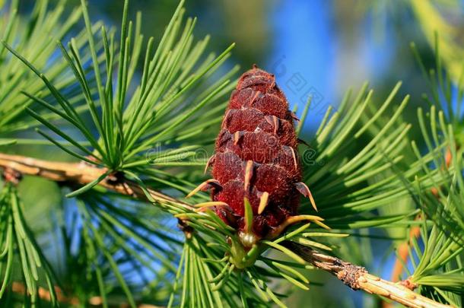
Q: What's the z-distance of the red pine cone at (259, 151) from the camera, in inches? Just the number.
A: 5.5
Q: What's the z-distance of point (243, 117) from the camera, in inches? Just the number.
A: 5.6
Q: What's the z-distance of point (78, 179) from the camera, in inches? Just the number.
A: 6.5
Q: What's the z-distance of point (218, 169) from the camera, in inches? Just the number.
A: 5.6
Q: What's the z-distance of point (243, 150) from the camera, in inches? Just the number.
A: 5.5
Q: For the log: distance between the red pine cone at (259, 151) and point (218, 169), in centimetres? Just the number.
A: 0.8
